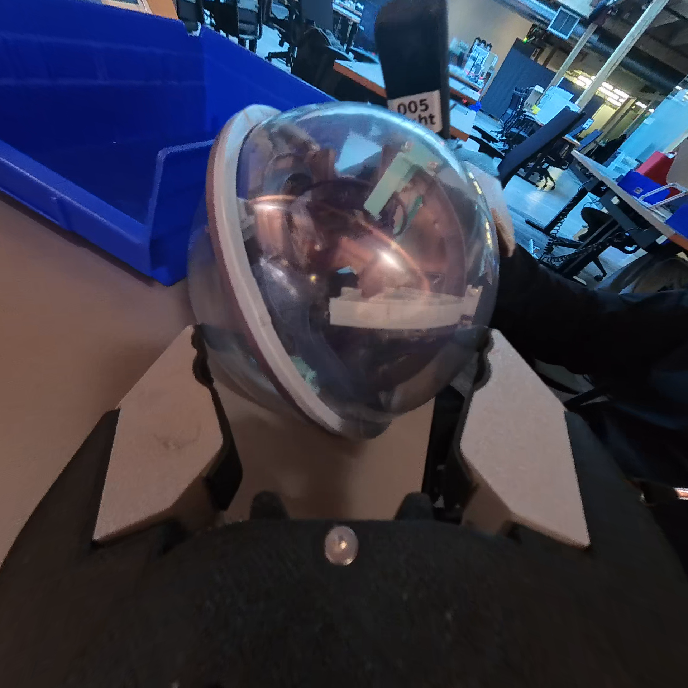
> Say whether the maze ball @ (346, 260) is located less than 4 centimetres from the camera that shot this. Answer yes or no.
no
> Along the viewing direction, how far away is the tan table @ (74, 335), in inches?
about 6.9 inches
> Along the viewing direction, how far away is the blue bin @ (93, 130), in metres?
about 0.285 metres
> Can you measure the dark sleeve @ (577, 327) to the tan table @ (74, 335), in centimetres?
about 51.5 centimetres
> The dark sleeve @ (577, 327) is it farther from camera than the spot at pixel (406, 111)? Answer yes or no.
yes
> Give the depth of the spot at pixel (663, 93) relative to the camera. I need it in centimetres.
about 490.5 centimetres
